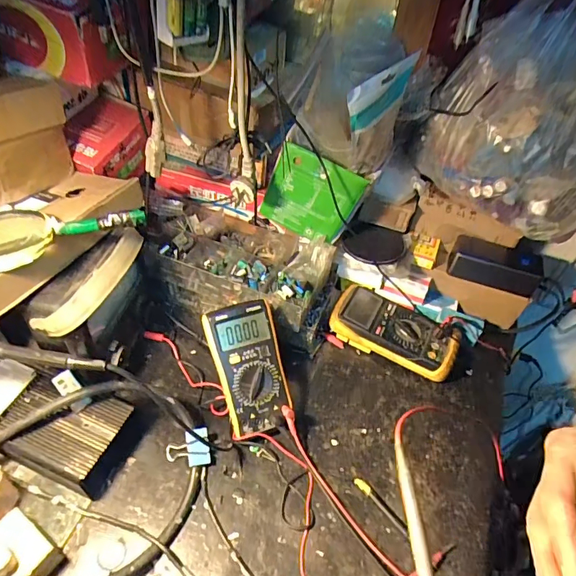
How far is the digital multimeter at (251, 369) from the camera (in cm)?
56.6
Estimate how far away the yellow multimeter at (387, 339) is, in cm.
67.4
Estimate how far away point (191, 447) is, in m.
0.524
